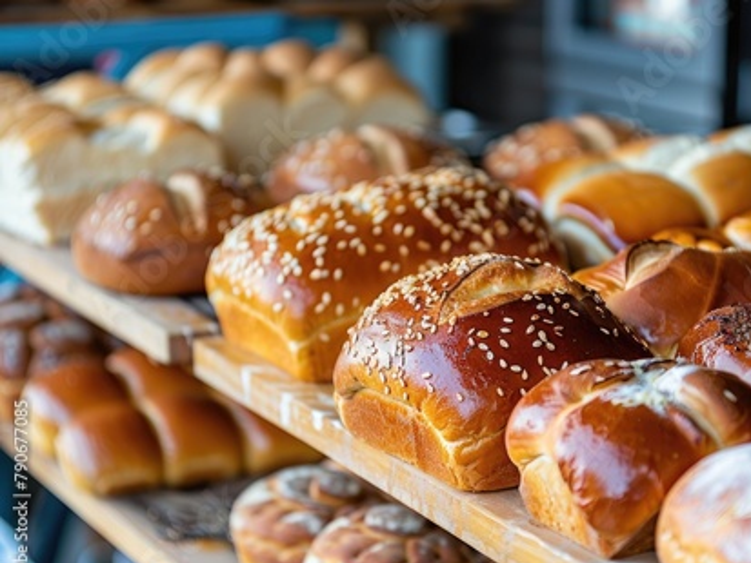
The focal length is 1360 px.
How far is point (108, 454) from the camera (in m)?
2.74
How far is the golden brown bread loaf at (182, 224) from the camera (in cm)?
248.4
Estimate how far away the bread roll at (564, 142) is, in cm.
301.0
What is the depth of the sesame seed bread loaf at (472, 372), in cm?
163.5
